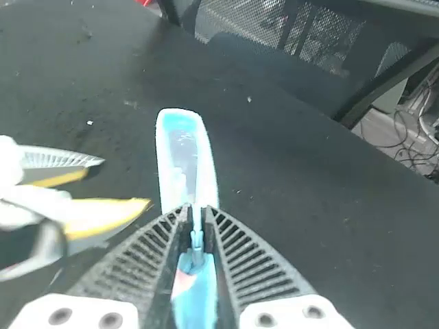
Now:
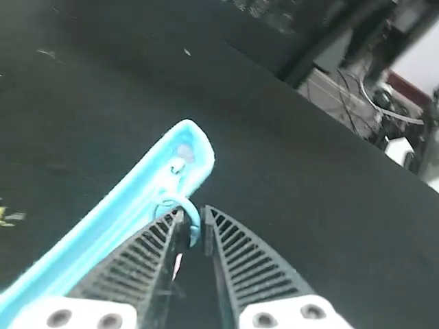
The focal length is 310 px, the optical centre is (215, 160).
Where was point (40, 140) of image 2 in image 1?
[125, 178]
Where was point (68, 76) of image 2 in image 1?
[148, 123]
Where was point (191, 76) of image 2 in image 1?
[252, 120]
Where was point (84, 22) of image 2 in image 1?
[161, 76]
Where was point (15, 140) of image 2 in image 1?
[105, 177]
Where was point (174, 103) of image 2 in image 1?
[238, 145]
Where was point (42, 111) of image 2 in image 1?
[127, 153]
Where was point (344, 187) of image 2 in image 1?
[410, 229]
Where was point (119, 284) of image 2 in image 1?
on the gripper
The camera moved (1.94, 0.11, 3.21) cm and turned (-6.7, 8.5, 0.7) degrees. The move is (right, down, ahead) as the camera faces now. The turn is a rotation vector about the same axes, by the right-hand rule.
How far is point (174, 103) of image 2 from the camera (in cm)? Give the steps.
Match in image 1: (238, 145)
Lens distortion: small
Without the rotation = (238, 145) rotated by (6.7, -8.5, -0.7) degrees = (191, 108)
Disparity in x = 191 - 174 = 17 px
Pixels from centre = 191 - 215 = -24 px
Depth = (focal length * move right - pixels from centre * move ahead) / disparity = (310 * 1.94 - (-24) * 3.21) / 17 = (601.4 - (-77.04)) / 17 = 678.44 / 17 = 39.9 cm
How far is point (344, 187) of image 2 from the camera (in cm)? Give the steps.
Match in image 1: (410, 229)
Lens distortion: small
Without the rotation = (410, 229) rotated by (6.7, -8.5, -0.7) degrees = (349, 186)
Disparity in x = 349 - 344 = 5 px, too small to triangulate
Depth by eye: about 40.3 cm
